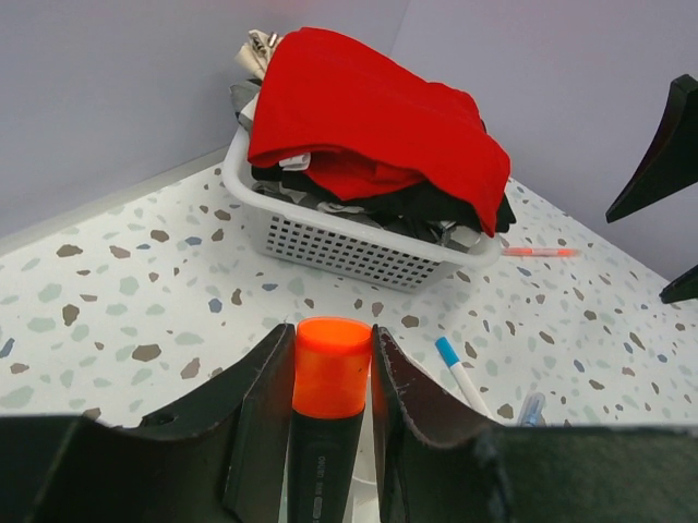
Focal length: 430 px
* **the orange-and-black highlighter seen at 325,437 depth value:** 133mm
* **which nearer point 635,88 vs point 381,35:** point 635,88
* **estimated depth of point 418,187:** 359mm
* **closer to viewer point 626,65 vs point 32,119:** point 32,119
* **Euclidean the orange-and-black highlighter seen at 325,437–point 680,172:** 370mm
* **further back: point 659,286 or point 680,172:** point 659,286
